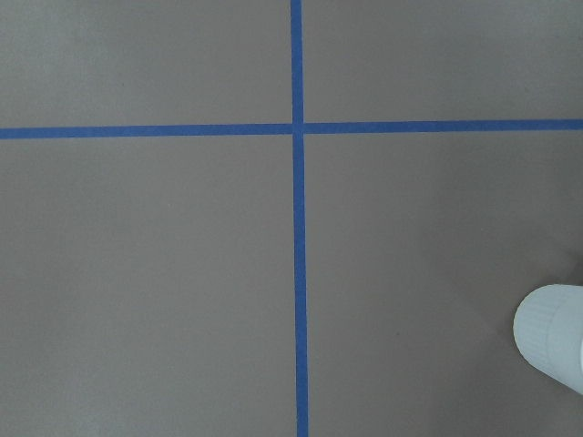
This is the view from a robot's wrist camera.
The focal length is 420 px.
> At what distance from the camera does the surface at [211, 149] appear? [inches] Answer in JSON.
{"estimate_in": 14.7}
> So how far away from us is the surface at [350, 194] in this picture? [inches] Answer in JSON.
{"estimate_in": 14.6}
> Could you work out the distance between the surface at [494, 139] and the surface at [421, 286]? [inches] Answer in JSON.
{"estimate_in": 5.7}
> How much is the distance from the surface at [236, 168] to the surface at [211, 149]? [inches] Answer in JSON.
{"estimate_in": 1.1}
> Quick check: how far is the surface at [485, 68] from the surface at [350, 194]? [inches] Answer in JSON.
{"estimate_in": 6.5}
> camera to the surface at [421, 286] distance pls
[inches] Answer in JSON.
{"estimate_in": 14.4}
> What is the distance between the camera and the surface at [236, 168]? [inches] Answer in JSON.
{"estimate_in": 14.7}
